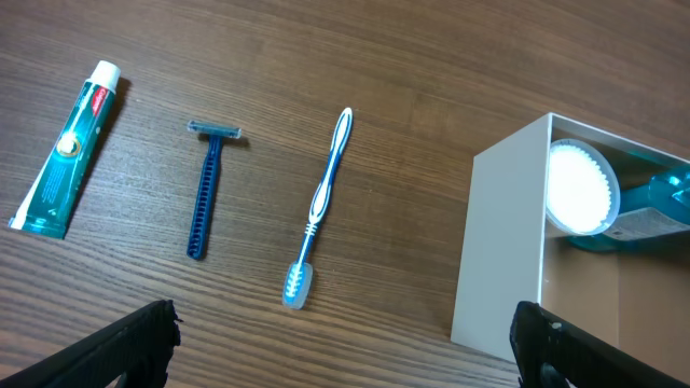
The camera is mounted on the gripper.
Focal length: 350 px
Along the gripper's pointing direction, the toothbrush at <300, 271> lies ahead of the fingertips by 15.1 cm.
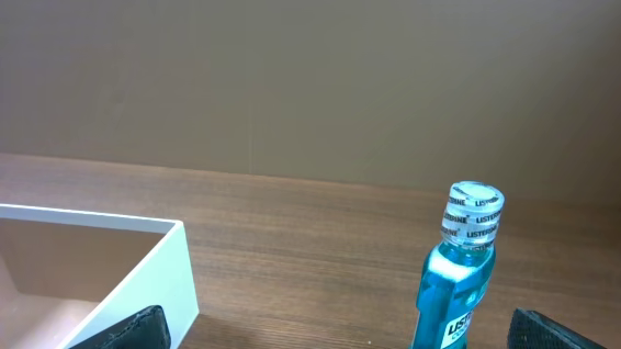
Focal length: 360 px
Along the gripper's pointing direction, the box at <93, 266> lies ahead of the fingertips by 19.3 cm.
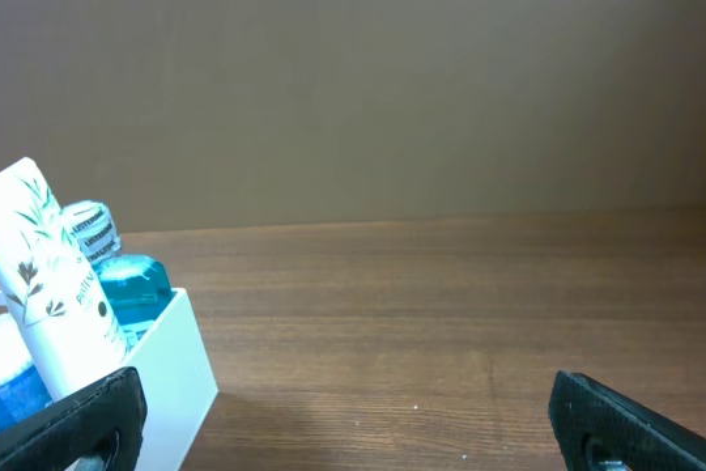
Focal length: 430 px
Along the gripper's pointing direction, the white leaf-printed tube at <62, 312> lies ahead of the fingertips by 10.1 cm.
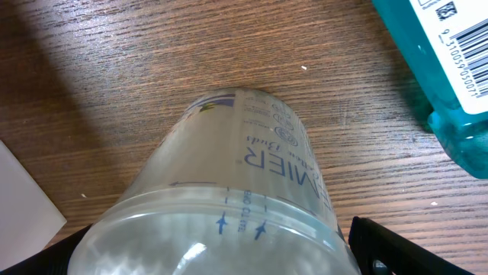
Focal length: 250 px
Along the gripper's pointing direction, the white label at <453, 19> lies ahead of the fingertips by 0.7 cm.
